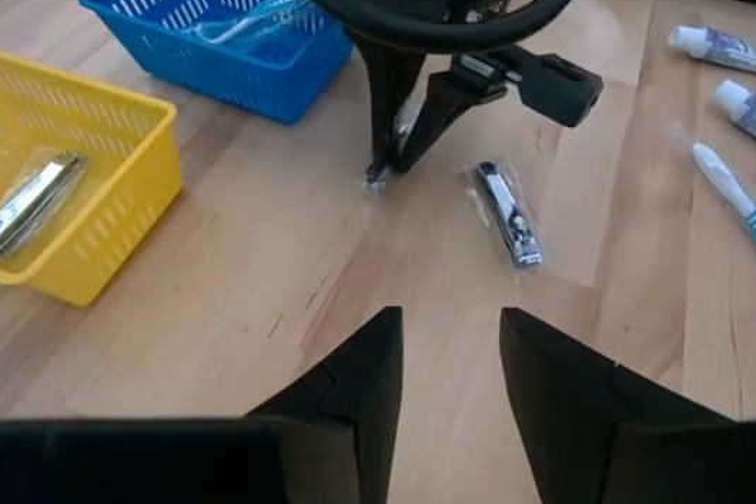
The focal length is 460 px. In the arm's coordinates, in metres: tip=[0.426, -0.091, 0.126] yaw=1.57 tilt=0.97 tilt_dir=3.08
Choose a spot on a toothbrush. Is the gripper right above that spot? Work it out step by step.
Toothbrush: pixel (723, 177)
Where the gripper would land: (410, 452)
Offset right in the picture ≈ 0.205 m
Offset up in the picture ≈ 0.167 m
Picture right, in the arm's axes = (cos(yaw), sin(yaw)) = (cos(1.57), sin(1.57)) = (0.001, 1.000)
Picture up, in the arm's axes = (-sin(yaw), cos(yaw)) = (-1.000, 0.001)
Move = offset right * picture right + offset up * picture up = 0.205 * (0.001, 1.000) + 0.167 * (-1.000, 0.001) = (-0.167, 0.205) m
New position = tip + move = (0.426, -0.091) + (-0.167, 0.205) = (0.259, 0.114) m
Length of the move = sqrt((-0.167)^2 + 0.205^2) = 0.264 m
Lined up (within 0.02 m)? 0.264 >= 0.02, so no
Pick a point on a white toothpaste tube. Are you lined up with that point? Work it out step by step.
White toothpaste tube: pixel (713, 46)
Where the gripper would land: (410, 452)
Offset right in the picture ≈ 0.237 m
Offset up in the picture ≈ 0.294 m
Picture right, in the arm's axes = (cos(yaw), sin(yaw)) = (cos(1.57), sin(1.57)) = (0.001, 1.000)
Picture up, in the arm's axes = (-sin(yaw), cos(yaw)) = (-1.000, 0.001)
Move = offset right * picture right + offset up * picture up = 0.237 * (0.001, 1.000) + 0.294 * (-1.000, 0.001) = (-0.294, 0.237) m
New position = tip + move = (0.426, -0.091) + (-0.294, 0.237) = (0.132, 0.146) m
Length of the move = sqrt((-0.294)^2 + 0.237^2) = 0.378 m
Lined up (within 0.02 m)? 0.378 >= 0.02, so no
